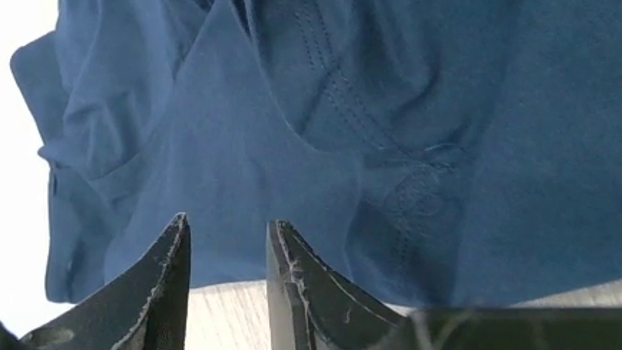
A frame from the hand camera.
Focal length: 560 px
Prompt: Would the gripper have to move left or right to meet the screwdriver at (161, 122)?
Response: Not in view.

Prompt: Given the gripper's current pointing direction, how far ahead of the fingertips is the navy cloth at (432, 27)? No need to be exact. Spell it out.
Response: Two inches.

